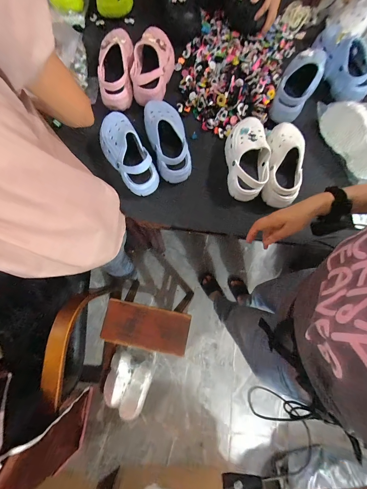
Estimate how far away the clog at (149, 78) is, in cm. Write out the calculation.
Edges: (157, 27), (143, 106)
Actual span ≈ 25.4 cm
Apparent span = √((157 − 143)² + (106 − 27)²) = 80 px
Focal length ≈ 220 px
Depth = focal length × actual span ÷ apparent span = 220 × 25.4 ÷ 80 = 69.8 cm
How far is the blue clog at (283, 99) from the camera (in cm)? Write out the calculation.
Edges: (320, 48), (274, 122)
Actual span ≈ 27.9 cm
Apparent span = √((320 − 274)² + (122 − 48)²) = 87 px
Depth = focal length × actual span ÷ apparent span = 220 × 27.9 ÷ 87 = 70.6 cm
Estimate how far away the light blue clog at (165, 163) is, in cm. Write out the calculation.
Edges: (155, 100), (179, 183)
Actual span ≈ 25.3 cm
Apparent span = √((179 − 155)² + (183 − 100)²) = 86 px
Depth = focal length × actual span ÷ apparent span = 220 × 25.3 ÷ 86 = 64.7 cm
